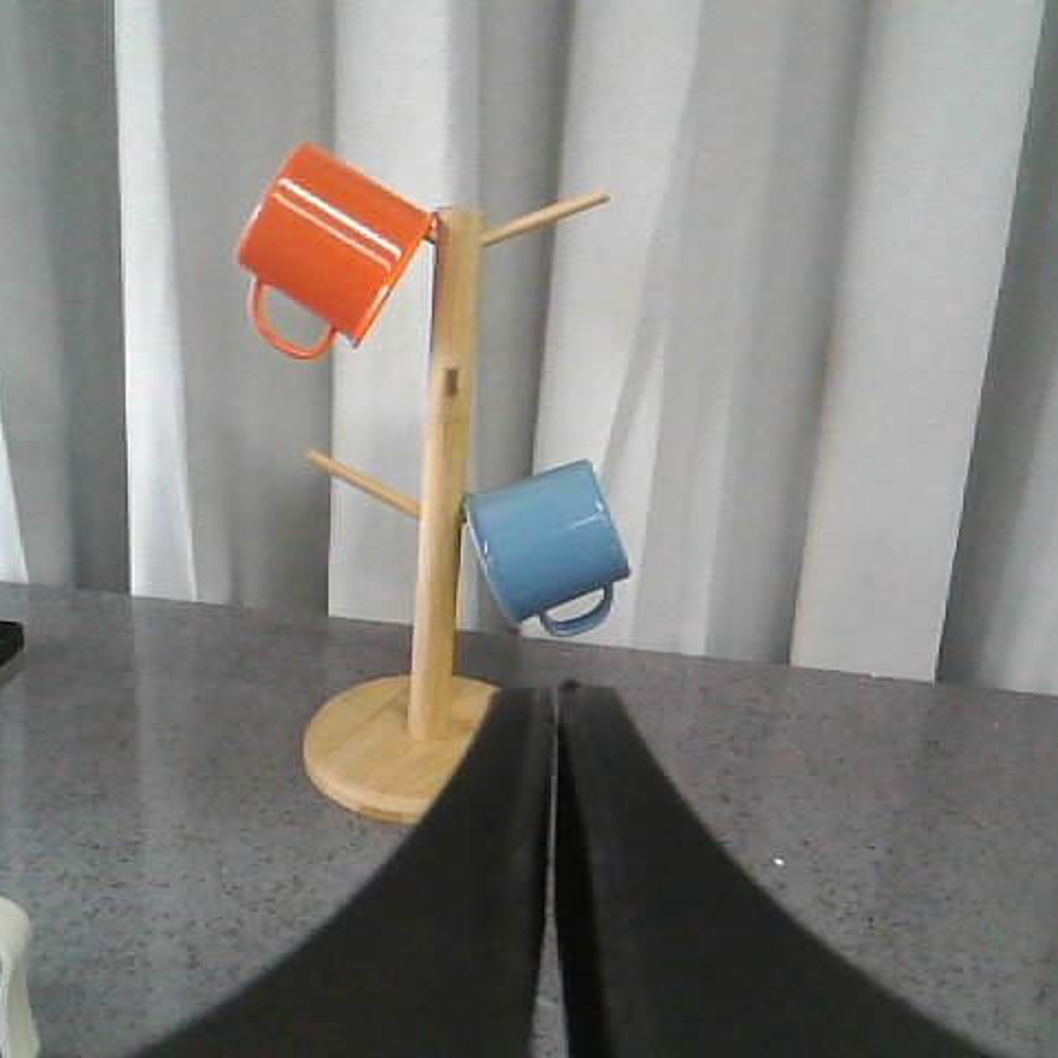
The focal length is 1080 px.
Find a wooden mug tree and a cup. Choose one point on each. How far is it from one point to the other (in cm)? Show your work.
Wooden mug tree: at (384, 743), depth ~ 58.0 cm
Cup: at (545, 538), depth ~ 52.8 cm
Difference across the image ~ 14.0 cm
Depth difference = 58.0 - 52.8 = 5.2 cm
Straight-line distance = sqrt(difference across the image**2 + depth difference**2) = sqrt(14.0**2 + 5.2**2) = 14.9 cm
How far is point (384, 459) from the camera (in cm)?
69.5
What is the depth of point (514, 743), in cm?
10.4
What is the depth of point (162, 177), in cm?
62.3
